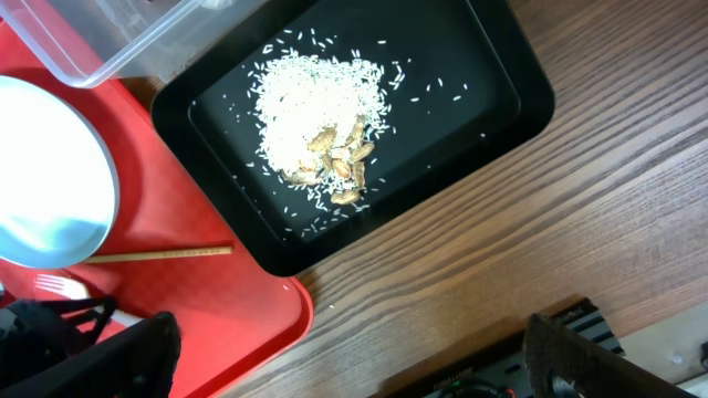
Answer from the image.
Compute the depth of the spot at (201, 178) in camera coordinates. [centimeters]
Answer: It's roughly 31 cm from the lens.
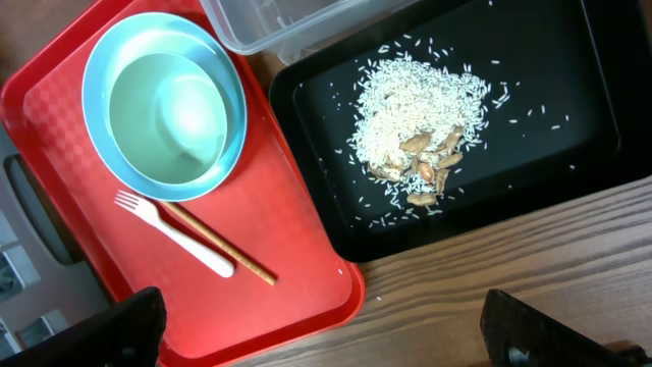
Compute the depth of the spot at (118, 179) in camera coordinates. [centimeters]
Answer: It's roughly 38 cm from the lens.
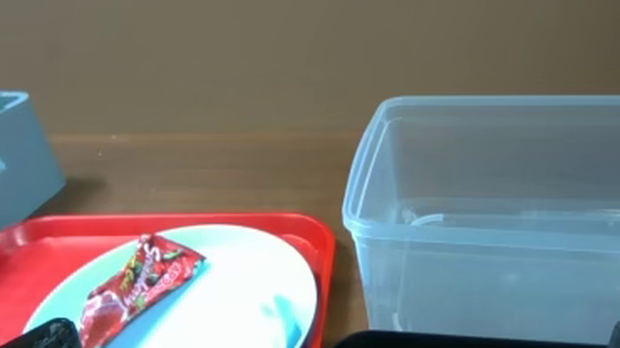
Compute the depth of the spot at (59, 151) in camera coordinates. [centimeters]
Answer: It's roughly 67 cm from the lens.
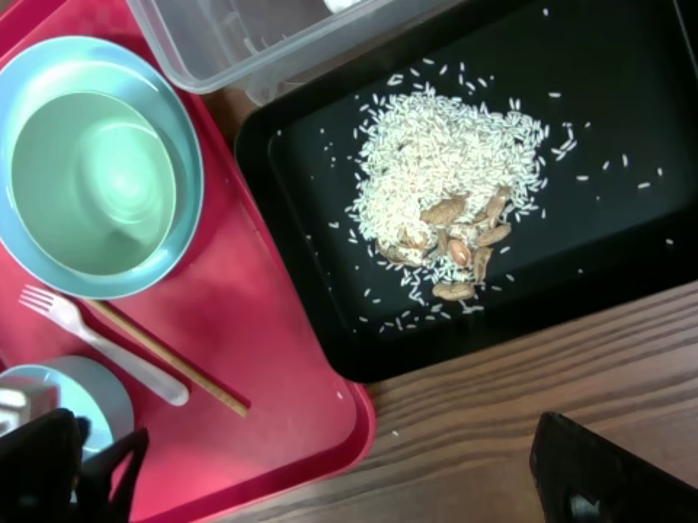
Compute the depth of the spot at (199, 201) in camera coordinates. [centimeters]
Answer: It's roughly 31 cm from the lens.
